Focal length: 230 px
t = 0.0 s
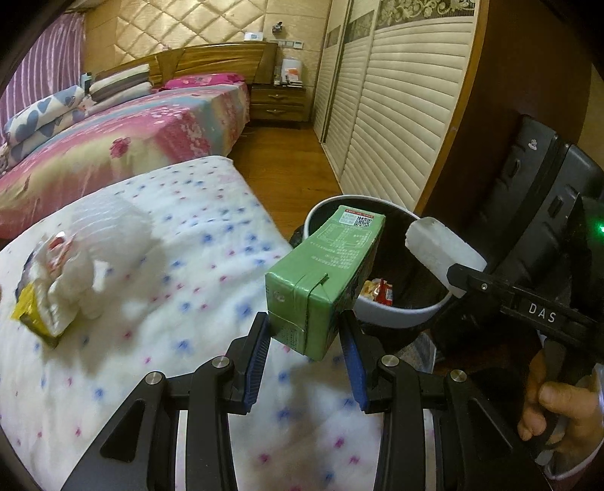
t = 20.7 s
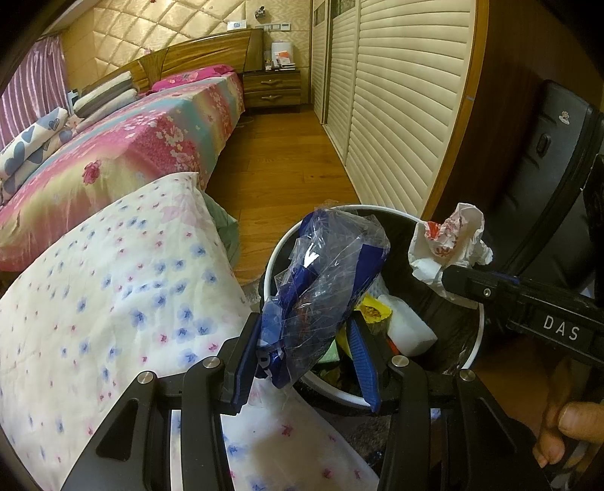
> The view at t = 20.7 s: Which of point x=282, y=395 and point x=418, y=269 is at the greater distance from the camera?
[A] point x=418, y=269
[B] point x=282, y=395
[A]
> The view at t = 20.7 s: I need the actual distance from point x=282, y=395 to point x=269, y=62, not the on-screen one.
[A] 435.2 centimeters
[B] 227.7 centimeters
[B]
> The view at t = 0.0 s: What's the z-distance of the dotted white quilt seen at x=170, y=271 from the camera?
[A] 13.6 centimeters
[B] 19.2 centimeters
[B]
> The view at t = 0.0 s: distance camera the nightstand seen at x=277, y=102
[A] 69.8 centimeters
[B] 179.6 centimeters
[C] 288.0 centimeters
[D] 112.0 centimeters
[B]
